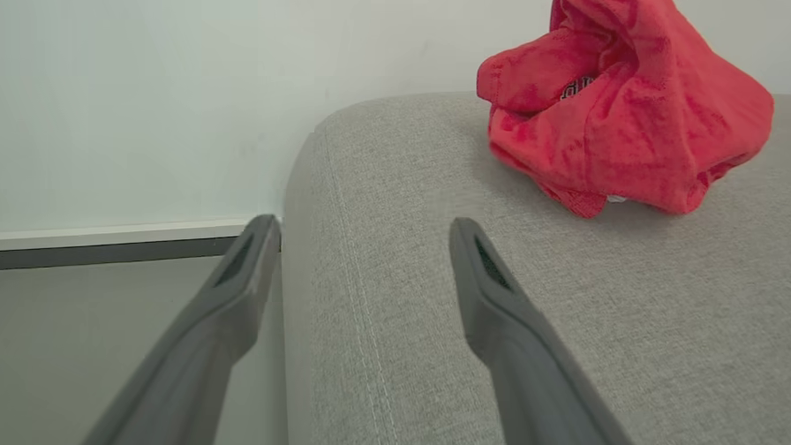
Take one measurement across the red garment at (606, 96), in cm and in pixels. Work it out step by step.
True span: about 13.2 cm
Endpoints: (545, 35), (703, 195)
Span in the image = sqrt((703 - 545)^2 + (195 - 35)^2) = 225 px
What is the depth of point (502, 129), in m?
0.285
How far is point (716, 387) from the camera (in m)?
0.177
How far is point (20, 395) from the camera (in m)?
0.504
